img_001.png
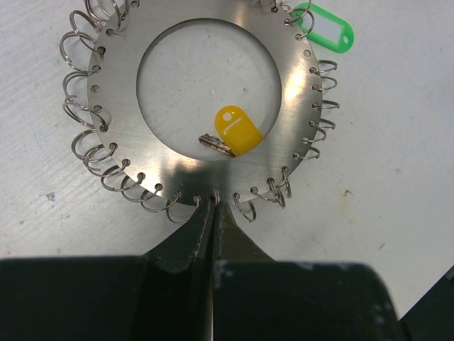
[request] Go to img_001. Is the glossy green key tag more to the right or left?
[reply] right
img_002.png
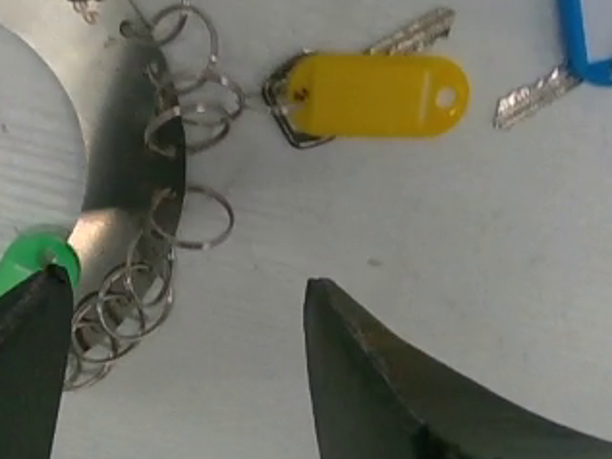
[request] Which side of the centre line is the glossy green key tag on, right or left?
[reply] left
